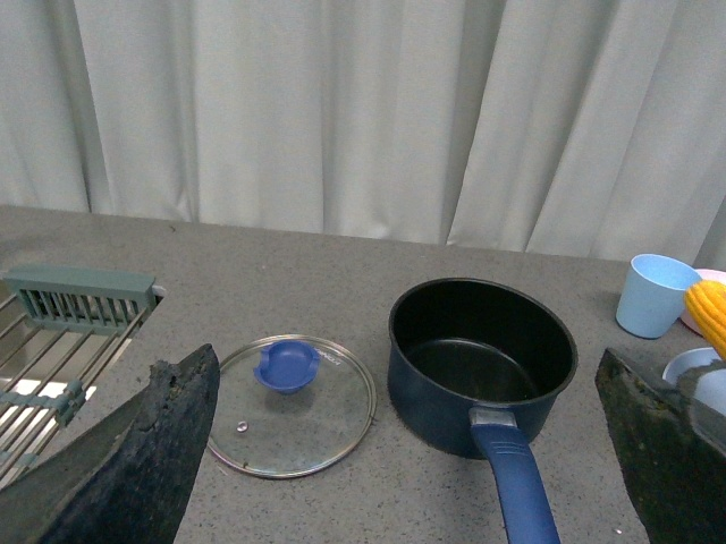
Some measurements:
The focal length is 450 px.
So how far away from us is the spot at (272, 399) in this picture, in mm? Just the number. 438
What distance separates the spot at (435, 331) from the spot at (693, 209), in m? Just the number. 0.453
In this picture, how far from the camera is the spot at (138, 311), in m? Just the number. 0.599
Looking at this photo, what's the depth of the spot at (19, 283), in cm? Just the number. 59.2
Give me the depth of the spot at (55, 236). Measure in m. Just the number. 0.682
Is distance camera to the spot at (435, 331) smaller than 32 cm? No
